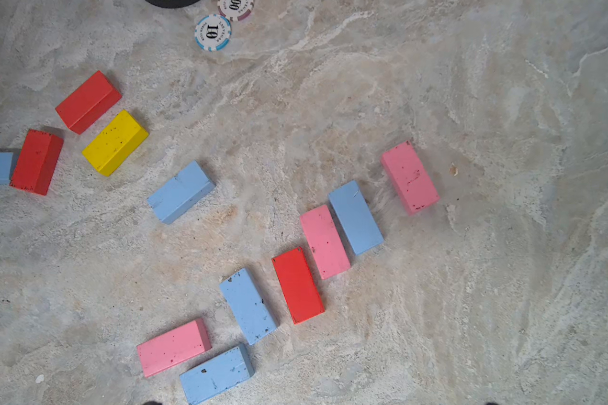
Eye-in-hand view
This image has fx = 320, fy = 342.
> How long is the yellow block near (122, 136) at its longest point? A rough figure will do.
6 centimetres.
